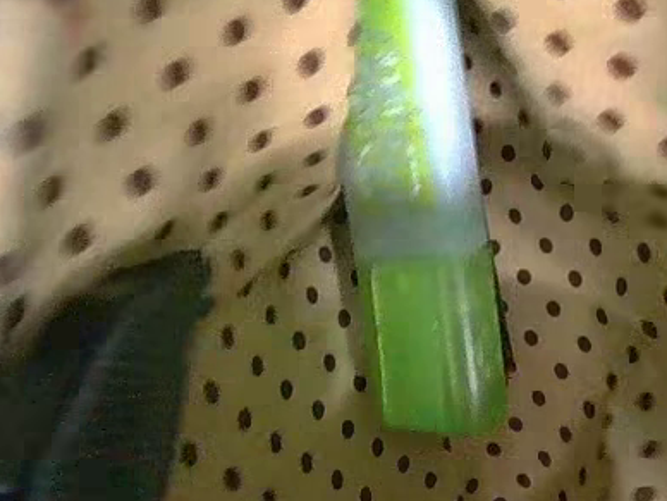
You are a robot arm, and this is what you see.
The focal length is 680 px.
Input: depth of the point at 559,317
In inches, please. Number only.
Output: 5.3
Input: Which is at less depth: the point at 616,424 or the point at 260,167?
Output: point at 260,167
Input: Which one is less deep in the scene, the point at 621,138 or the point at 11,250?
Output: point at 11,250
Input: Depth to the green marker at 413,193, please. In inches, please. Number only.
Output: 4.5
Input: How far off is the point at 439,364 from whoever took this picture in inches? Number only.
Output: 4.9
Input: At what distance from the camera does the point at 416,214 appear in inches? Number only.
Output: 4.6
